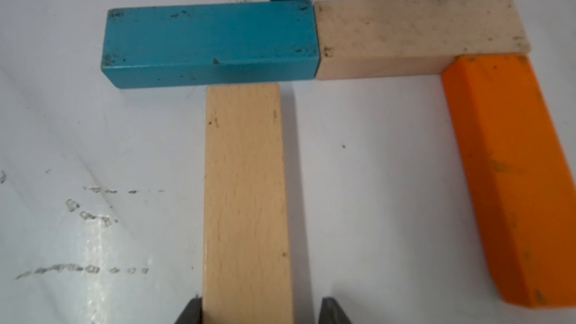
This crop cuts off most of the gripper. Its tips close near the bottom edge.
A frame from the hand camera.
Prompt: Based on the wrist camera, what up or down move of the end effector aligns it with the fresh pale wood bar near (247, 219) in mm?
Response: Move 28 mm up.

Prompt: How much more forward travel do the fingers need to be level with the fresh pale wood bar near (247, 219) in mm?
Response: The fresh pale wood bar near (247, 219): 14 mm.

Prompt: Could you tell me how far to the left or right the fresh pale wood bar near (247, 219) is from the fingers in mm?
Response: Something like 5 mm to the left.

